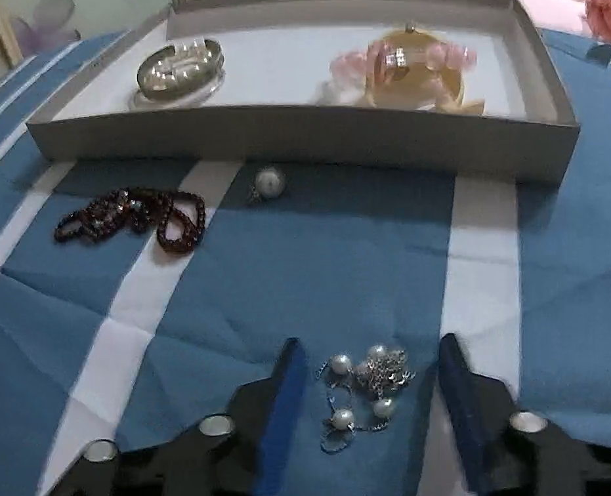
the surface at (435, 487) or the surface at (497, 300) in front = The surface at (435, 487).
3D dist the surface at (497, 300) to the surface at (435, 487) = 2.7 inches.
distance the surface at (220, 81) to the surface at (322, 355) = 8.2 inches.
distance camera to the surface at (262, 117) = 6.8 inches.
